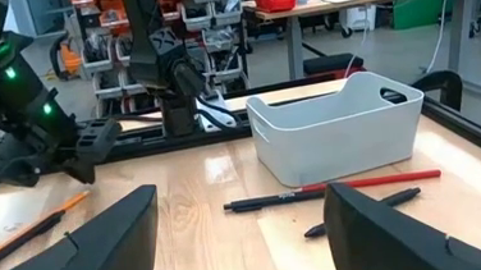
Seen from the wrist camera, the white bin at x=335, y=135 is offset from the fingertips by fourteen centimetres to the right.
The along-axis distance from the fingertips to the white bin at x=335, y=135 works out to thirty-four centimetres.
